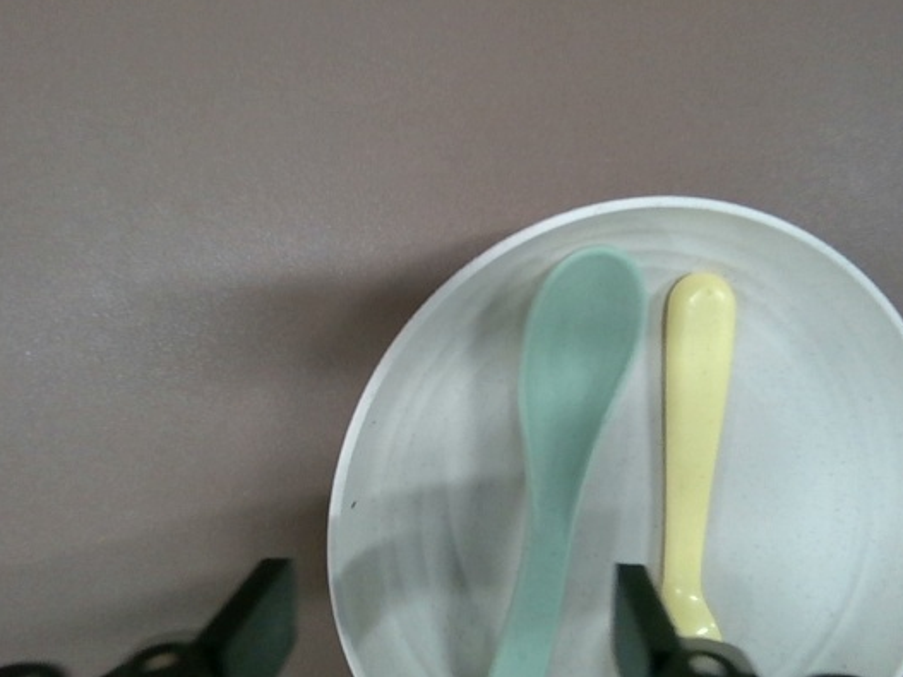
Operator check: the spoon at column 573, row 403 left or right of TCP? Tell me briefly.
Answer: Right, that's it.
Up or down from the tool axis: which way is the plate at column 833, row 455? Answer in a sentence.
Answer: Move up.
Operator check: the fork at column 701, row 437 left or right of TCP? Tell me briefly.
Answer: Right, that's it.
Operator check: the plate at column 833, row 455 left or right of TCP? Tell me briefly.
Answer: Right, that's it.
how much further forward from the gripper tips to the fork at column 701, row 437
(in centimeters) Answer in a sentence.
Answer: I'd say 5.7 centimeters.
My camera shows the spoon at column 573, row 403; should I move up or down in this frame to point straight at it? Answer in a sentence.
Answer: Go up to aim at the spoon at column 573, row 403.
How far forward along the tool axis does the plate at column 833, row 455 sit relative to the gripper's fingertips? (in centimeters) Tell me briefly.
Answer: About 7.0 centimeters along the axis.
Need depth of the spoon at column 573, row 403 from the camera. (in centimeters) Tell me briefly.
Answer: Looks like 20.5 centimeters.
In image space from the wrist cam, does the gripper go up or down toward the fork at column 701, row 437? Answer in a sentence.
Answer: Camera frame says up.
